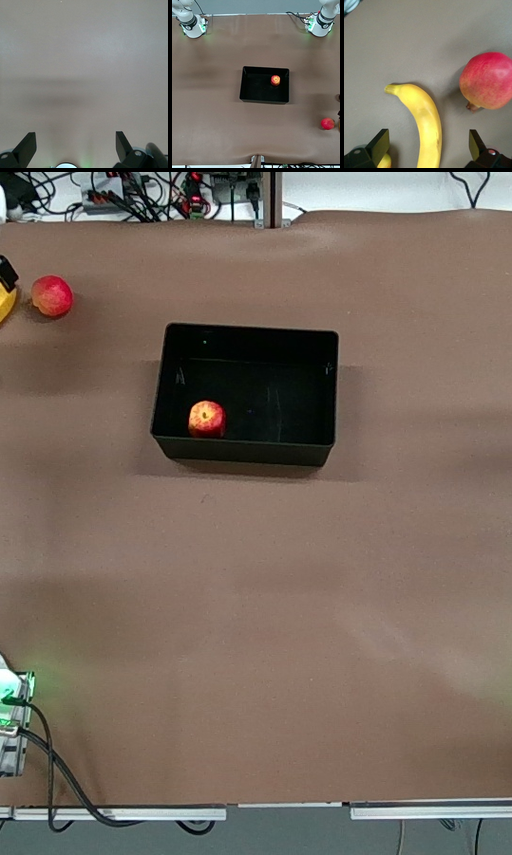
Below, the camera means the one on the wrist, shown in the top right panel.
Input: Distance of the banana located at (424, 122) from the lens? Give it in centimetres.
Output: 20.5 centimetres
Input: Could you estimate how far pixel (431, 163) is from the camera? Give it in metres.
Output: 0.207 metres
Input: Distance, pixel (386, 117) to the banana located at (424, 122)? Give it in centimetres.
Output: 9.0 centimetres
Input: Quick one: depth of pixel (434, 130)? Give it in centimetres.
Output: 20.2 centimetres
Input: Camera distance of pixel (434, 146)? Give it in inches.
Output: 8.0 inches
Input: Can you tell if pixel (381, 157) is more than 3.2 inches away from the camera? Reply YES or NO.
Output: YES
